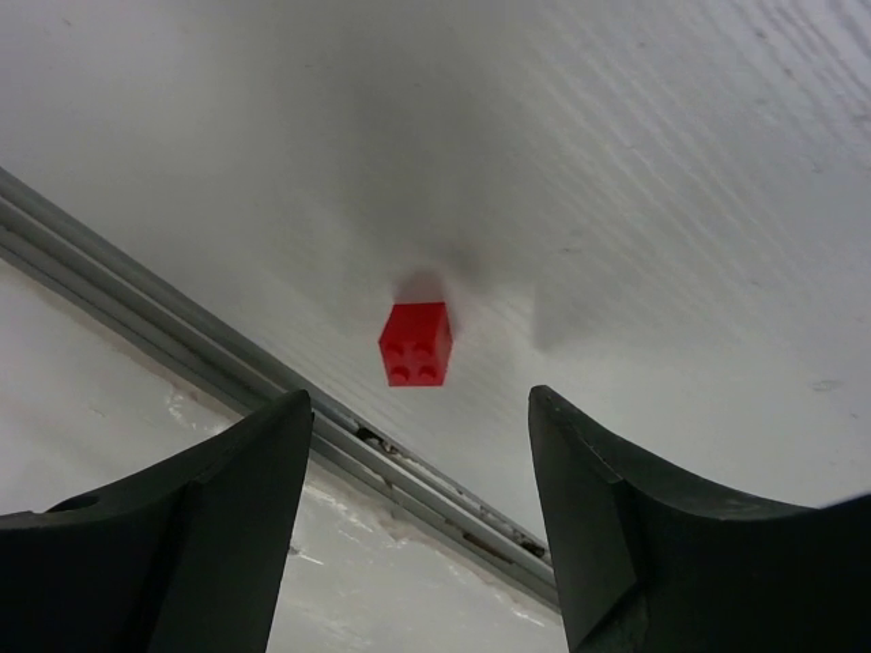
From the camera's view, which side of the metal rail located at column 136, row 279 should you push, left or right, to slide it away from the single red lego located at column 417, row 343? right
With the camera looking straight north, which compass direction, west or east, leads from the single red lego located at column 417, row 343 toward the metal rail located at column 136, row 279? west
